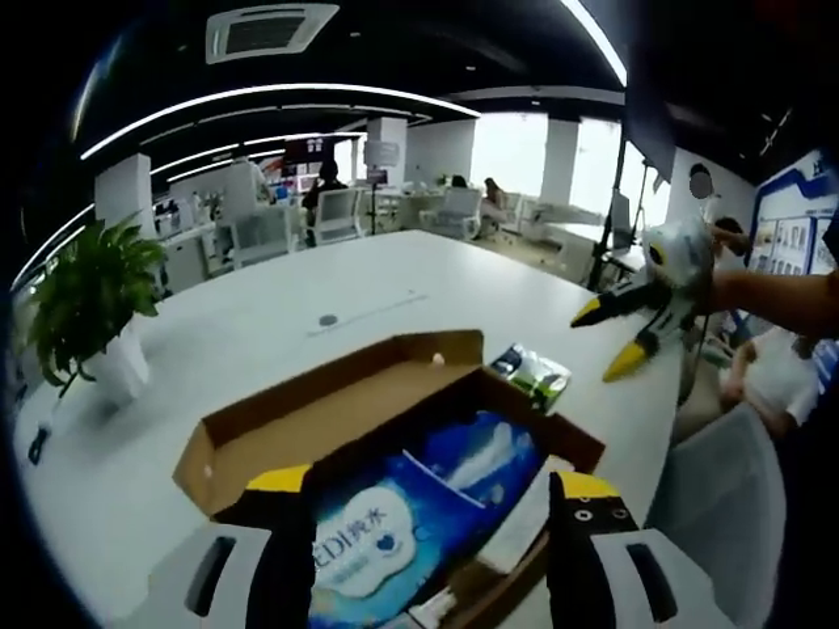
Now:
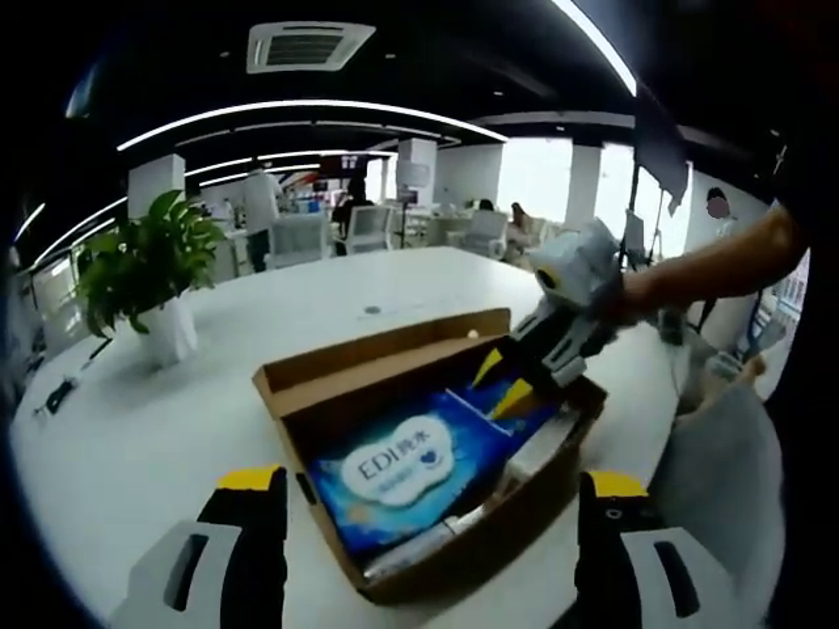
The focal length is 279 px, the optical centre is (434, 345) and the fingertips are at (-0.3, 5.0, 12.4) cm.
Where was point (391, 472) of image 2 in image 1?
[344, 561]
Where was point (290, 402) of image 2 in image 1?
[230, 472]
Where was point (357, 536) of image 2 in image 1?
[321, 627]
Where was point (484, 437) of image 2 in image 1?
[451, 512]
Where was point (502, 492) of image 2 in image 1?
[474, 583]
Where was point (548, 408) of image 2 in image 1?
[530, 469]
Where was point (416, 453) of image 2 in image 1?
[371, 537]
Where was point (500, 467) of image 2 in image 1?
[470, 552]
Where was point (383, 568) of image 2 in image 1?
out of view
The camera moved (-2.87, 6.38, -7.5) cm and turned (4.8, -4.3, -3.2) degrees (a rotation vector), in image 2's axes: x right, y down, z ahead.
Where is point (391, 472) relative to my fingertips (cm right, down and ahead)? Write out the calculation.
Match in image 1: (344, 561)
Lens distortion: too large to triangulate
Estimated depth ≈ 22.5 cm
Right of the camera ≈ -3.8 cm
Down from the camera ≈ 11.1 cm
From the fingertips = (right, down, depth) − fingertips = (-3.8, 11.1, 22.5) − (-0.3, 5.0, 12.4) = (-3.5, 6.1, 10.1) cm
Would closing now pinch that exact spot? no
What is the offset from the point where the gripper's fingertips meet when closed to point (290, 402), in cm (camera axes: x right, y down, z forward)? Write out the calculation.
Match in image 1: (230, 472)
Lens distortion: too large to triangulate
Estimated depth ≈ 24.2 cm
Right of the camera ≈ -14.0 cm
Down from the camera ≈ 5.6 cm
From the fingertips = (right, down, depth) − fingertips = (-14.0, 5.6, 24.2) − (-0.3, 5.0, 12.4) = (-13.7, 0.6, 11.8) cm
Would closing now pinch that exact spot? no
